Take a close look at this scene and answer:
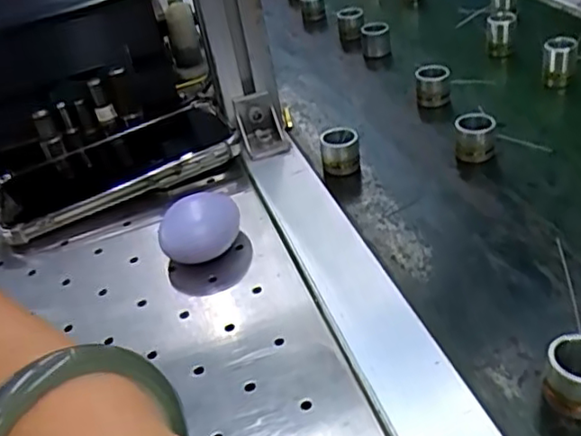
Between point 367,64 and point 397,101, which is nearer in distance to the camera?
point 397,101

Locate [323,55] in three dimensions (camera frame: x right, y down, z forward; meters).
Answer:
(0.030, -0.146, 0.572)

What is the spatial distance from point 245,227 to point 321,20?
31.8 cm

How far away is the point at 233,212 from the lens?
36.5cm

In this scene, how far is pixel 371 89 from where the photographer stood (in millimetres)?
521

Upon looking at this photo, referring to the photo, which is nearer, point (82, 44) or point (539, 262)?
point (539, 262)

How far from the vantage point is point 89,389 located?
0.162 m

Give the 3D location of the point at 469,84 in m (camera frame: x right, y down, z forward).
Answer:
(0.136, -0.102, 0.483)

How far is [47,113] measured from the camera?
454 mm

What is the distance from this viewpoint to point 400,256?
1.145ft

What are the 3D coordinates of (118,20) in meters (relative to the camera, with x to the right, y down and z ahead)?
(-0.124, -0.143, 0.459)

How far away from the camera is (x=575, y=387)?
0.250 metres

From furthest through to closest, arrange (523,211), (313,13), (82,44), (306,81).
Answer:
(313,13), (306,81), (82,44), (523,211)

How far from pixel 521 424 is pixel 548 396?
18 mm

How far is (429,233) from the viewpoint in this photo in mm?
366

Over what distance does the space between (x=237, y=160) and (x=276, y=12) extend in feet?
0.960

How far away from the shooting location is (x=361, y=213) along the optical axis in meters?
0.388

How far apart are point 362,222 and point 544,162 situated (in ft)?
0.400

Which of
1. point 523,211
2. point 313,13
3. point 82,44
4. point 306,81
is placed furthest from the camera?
point 313,13

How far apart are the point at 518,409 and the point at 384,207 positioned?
155mm

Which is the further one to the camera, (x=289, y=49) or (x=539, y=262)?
(x=289, y=49)

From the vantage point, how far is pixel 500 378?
27.2 cm

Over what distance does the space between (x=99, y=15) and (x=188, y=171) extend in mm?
129
